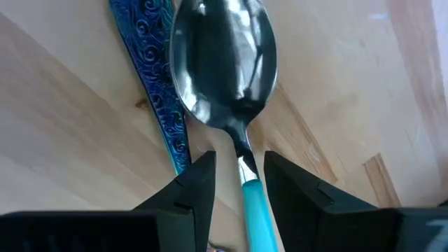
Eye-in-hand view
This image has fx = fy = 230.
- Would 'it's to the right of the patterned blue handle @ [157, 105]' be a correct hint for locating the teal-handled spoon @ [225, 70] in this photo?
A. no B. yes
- B. yes
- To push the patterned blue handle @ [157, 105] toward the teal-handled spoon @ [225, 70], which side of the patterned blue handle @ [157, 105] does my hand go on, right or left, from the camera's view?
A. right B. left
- B. left
